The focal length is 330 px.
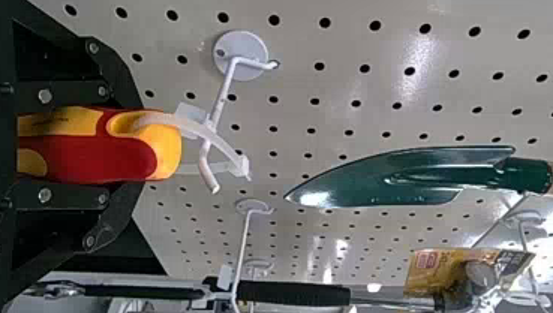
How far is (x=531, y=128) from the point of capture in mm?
236

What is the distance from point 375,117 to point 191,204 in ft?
0.68

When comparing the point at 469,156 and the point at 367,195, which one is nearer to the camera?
the point at 469,156

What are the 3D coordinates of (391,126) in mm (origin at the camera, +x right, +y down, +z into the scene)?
(87, -23, 241)

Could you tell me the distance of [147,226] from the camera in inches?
15.03

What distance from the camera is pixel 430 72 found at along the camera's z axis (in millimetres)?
204

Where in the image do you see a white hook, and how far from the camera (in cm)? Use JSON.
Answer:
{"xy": [221, 98], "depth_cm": 17.9}

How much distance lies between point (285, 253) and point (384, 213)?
147mm

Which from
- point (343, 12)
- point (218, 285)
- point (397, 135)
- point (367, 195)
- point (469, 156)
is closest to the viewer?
point (469, 156)

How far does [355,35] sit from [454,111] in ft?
0.32

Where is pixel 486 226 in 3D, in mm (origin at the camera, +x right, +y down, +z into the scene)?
(235, 79, 353)

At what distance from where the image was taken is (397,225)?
35.4 centimetres

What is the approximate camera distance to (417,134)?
0.806 ft

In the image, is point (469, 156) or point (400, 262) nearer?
point (469, 156)

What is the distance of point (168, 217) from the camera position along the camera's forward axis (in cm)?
36.6

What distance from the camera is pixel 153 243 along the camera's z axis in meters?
0.41

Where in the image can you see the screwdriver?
(99,155)

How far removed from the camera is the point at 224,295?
0.940 feet

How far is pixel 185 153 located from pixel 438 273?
0.23 metres
